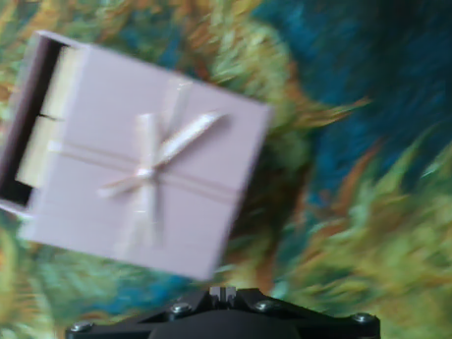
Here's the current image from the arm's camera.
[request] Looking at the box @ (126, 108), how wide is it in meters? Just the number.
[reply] 0.202
